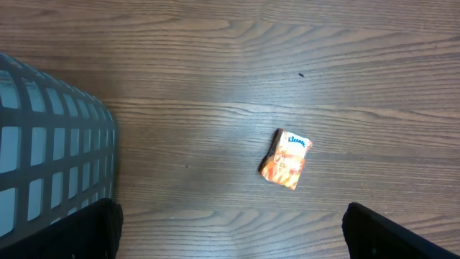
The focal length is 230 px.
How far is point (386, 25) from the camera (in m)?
0.358
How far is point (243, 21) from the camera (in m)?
0.349
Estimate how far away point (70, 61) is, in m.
0.340
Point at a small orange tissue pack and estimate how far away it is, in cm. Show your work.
Pixel: (283, 162)
Edges: (276, 182), (295, 134)
Apparent size = sqrt((295 - 276)**2 + (182 - 134)**2) = 52 px
Real size ~ 7.2 cm
Distance from the camera = focal length * real size / apparent size = 230 * 7.2 / 52 = 31.8 cm
